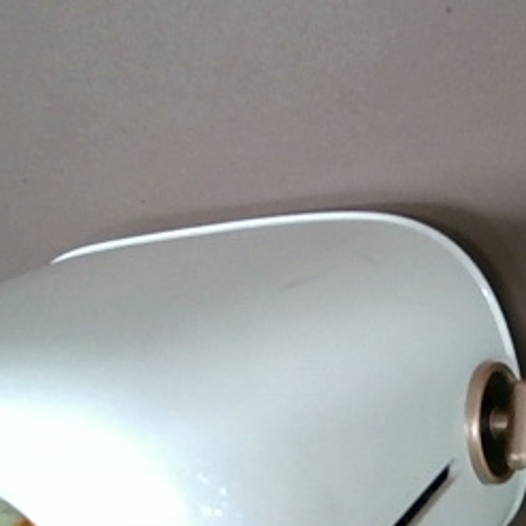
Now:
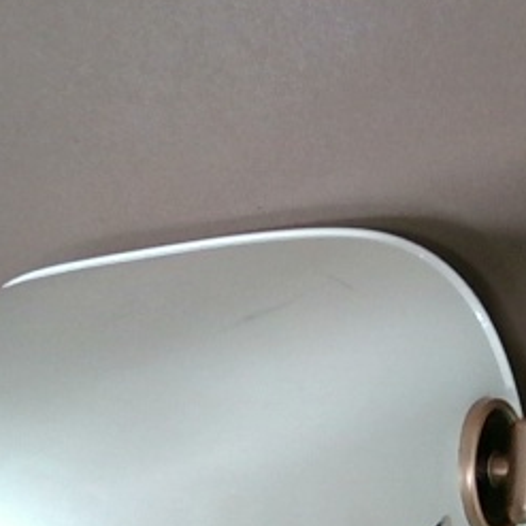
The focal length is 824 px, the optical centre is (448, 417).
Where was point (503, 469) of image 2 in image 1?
[503, 423]
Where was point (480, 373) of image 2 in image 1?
[484, 340]
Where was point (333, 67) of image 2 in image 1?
[358, 70]
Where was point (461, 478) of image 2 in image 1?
[466, 429]
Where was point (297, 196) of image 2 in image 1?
[323, 184]
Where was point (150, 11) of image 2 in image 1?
[195, 17]
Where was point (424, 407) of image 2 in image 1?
[436, 367]
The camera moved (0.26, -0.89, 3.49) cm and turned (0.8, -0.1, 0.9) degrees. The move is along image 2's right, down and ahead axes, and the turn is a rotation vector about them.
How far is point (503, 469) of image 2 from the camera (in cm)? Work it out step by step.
Match in image 1: (503, 423)
Lens distortion: small
Corrected for the turn = (503, 423) rotated by (-0.8, 0.1, -0.9) degrees = (505, 434)
Shift in y = 434 - 469 = -35 px
Pixels from centre = 434 - 417 = 17 px
Depth = (focal length * move down - pixels from centre * move ahead) / shift = (824 * (-0.89) - 17 * 3.49) / (-35) = (-733.36 - 59.33) / (-35) = -792.69 / (-35) = 22.6 cm
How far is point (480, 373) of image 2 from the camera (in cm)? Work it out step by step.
Match in image 1: (484, 340)
Lens distortion: small
Corrected for the turn = (484, 340) rotated by (-0.8, 0.1, -0.9) degrees = (484, 351)
Shift in y = 351 - 373 = -22 px
Pixels from centre = 351 - 417 = -66 px
Depth = (focal length * move down - pixels from centre * move ahead) / shift = (824 * (-0.89) - (-66) * 3.49) / (-22) = (-733.36 - (-230.34)) / (-22) = -503.02 / (-22) = 22.9 cm
